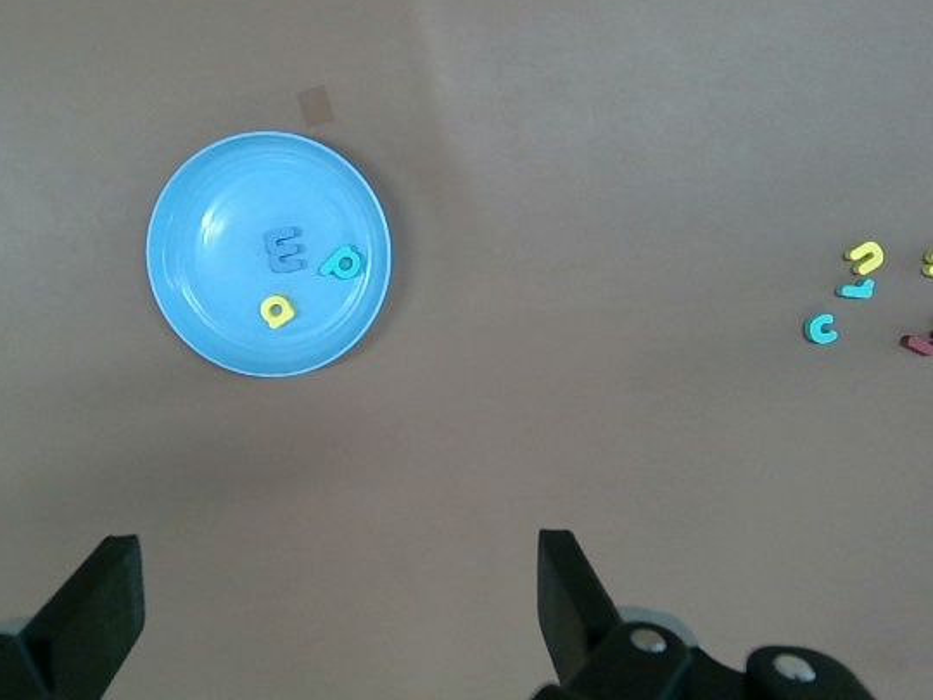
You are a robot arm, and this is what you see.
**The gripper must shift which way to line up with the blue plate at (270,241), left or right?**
Left, judging by the image.

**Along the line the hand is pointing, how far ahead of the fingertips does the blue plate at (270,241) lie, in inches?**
Around 15.8 in forward.

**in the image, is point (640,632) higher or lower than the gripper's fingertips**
In the image, point (640,632) appears lower than the gripper's fingertips.

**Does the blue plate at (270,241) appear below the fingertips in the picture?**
No.

